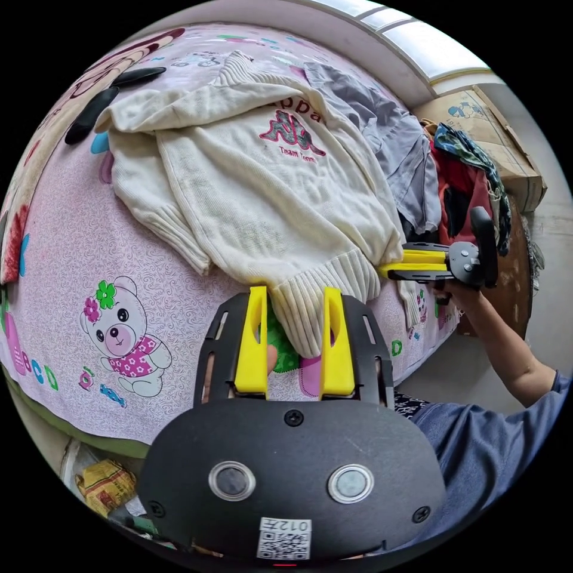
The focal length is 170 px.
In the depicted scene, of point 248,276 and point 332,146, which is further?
point 332,146

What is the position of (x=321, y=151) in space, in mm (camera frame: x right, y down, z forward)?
(62, -270, 258)

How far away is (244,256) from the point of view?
18.0cm

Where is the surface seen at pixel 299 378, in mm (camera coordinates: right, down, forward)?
(14, 124, 219)

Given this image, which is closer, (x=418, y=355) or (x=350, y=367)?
(x=350, y=367)

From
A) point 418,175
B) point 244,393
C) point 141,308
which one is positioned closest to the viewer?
point 244,393

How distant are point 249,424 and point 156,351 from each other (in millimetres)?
176

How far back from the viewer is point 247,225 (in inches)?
7.26

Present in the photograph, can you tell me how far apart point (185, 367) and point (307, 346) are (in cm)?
14.8

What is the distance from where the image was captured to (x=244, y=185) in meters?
0.183

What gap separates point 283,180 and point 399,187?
42.1 centimetres

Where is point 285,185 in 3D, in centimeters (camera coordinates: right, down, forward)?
(-0.6, -14.0, 19.9)

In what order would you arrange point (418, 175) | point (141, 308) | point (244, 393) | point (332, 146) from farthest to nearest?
point (418, 175)
point (332, 146)
point (141, 308)
point (244, 393)

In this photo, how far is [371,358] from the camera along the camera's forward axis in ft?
0.236

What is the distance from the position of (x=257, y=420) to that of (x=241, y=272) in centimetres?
14.9

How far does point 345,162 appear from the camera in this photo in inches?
11.19

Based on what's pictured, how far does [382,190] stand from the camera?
0.340 meters

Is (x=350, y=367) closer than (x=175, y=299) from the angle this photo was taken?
Yes

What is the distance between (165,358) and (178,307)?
2.47 inches

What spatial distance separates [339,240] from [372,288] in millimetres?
99

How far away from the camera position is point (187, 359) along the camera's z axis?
0.165 metres

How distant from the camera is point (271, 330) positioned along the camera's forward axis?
19.8 cm

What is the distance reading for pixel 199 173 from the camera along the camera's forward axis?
162 mm
